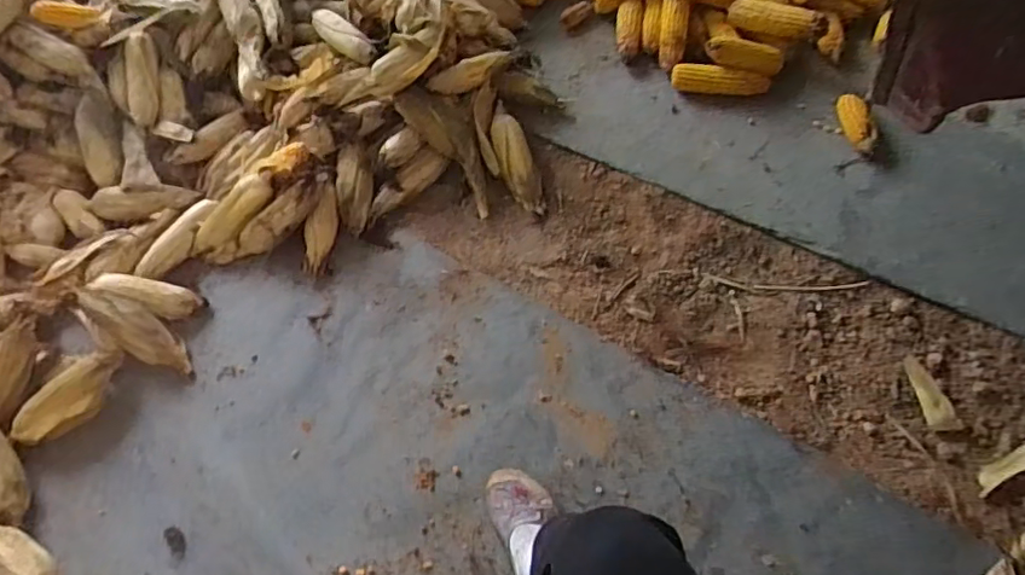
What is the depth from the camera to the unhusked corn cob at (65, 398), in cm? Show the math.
Opposite edges: (115, 352), (32, 445)
Real size across the line of sight ≈ 20.2 cm
Apparent size = √((115 - 32)² + (445 - 352)²) = 125 px
Focal length ≈ 670 px
Depth = focal length · real size / apparent size = 670 · 20.2 / 125 = 108.3 cm
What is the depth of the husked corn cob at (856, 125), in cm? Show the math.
Opposite edges: (846, 93), (868, 155)
Real size across the line of sight ≈ 12.0 cm
Apparent size = √((868 - 846)² + (155 - 93)²) = 66 px
Depth = focal length · real size / apparent size = 670 · 12.0 / 66 = 121.8 cm
